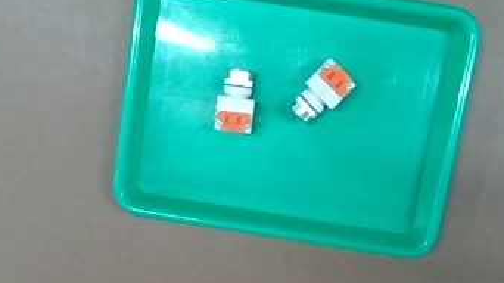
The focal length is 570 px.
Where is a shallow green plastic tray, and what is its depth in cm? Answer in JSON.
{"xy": [154, 195], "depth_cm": 61.3}
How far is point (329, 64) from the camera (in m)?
0.562
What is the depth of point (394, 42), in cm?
57.7
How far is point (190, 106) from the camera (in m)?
0.595
